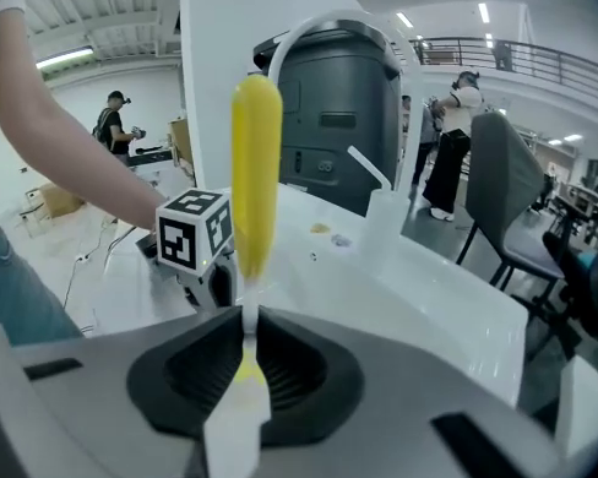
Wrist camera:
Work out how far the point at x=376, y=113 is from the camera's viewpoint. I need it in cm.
52.2 cm
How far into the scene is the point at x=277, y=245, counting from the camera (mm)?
439 mm
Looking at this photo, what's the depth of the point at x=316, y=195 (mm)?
712 mm
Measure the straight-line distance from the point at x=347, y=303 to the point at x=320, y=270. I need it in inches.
3.1 in
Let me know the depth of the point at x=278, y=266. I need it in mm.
439 mm
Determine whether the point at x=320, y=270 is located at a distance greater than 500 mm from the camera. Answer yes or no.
no
